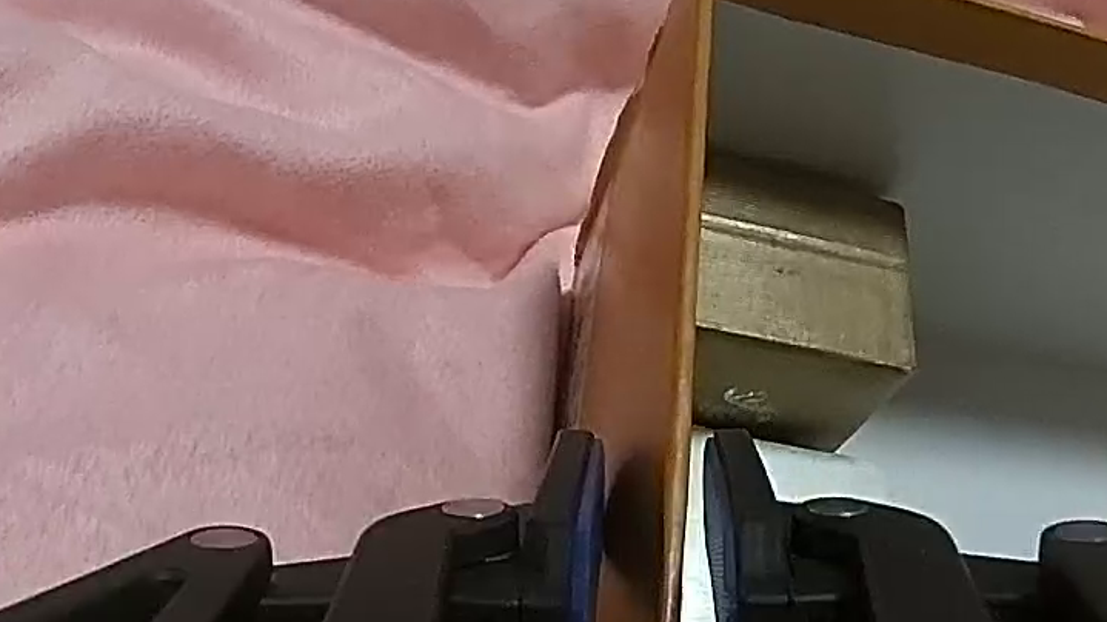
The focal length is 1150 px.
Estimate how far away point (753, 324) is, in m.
0.216
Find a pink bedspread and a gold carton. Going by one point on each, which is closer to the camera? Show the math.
Pink bedspread: pixel (42, 37), depth ≈ 19.5 cm
Gold carton: pixel (802, 265), depth ≈ 22.8 cm
Depths: 19.5 < 22.8
Closer: pink bedspread
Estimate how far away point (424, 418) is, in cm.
18.9
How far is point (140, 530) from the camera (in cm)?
13.9
